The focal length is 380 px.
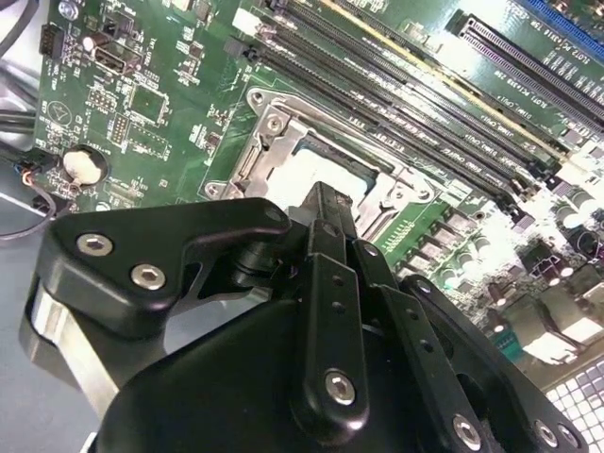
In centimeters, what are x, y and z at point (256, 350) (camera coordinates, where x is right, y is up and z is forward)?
(-0.9, -2.5, 7.4)

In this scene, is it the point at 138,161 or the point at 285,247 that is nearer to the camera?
the point at 285,247

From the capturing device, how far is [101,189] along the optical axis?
0.21m

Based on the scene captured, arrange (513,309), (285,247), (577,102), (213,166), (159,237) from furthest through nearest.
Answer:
(513,309) > (213,166) > (577,102) > (285,247) > (159,237)

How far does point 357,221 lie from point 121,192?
133 mm

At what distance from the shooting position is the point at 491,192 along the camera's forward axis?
18.3 centimetres

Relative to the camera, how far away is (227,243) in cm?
9.9

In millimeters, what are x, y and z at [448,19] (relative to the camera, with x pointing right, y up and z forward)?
(59, 81, 147)

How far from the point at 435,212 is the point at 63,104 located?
0.648 feet

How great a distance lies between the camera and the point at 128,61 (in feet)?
0.53

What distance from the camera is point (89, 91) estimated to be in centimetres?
18.1

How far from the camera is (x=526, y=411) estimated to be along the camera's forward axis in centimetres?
8.3

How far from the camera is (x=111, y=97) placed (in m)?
0.18

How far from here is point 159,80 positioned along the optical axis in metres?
0.17

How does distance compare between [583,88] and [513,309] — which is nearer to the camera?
[583,88]

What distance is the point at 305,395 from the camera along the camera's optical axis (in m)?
0.06

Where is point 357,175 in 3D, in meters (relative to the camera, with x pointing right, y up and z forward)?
(0.028, 0.024, 0.182)

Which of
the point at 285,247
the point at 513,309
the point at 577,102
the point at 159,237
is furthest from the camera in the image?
the point at 513,309

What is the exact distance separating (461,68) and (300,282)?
11.9 cm

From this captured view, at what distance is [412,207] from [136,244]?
150 millimetres

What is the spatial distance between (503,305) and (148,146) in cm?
22.3

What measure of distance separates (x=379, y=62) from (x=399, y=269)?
112 millimetres
